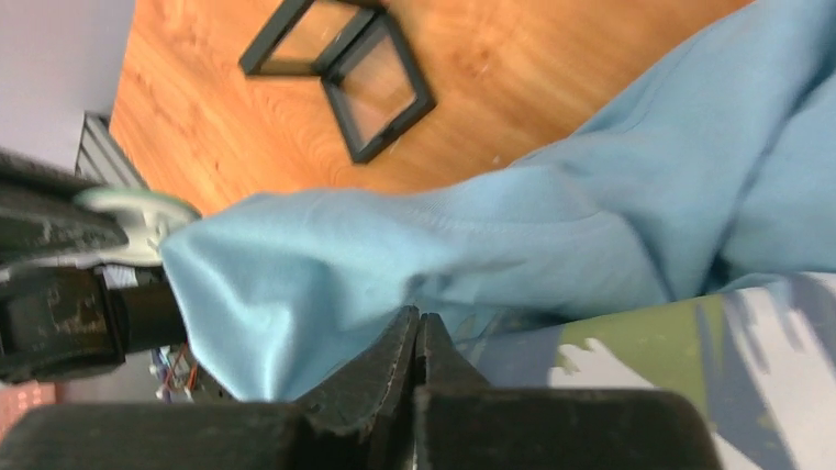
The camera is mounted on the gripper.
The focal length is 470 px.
- What's the distance between the gripper's fingertips and the blue garment at x=728, y=178?
[a] 2.3 inches
[b] 4.4 inches
- b
